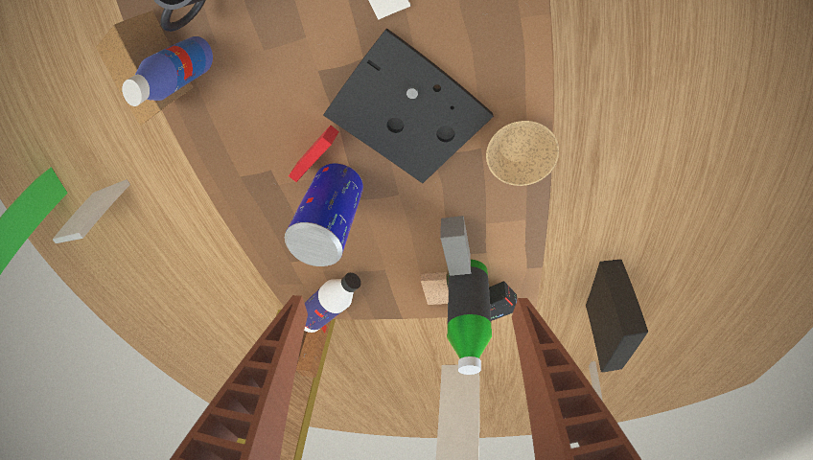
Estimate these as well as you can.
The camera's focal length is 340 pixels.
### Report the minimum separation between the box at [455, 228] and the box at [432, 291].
1.5 in

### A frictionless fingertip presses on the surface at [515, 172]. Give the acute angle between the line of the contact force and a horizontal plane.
34 degrees

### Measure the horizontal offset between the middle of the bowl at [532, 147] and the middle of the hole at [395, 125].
5.7 in

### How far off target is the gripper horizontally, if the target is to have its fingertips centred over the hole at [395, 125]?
2.7 in

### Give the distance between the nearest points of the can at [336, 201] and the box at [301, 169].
0.6 in

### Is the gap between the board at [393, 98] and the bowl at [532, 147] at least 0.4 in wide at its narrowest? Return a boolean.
True

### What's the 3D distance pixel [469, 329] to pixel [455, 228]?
5.3 in

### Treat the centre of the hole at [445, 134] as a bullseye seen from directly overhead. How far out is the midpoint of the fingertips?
2.5 in

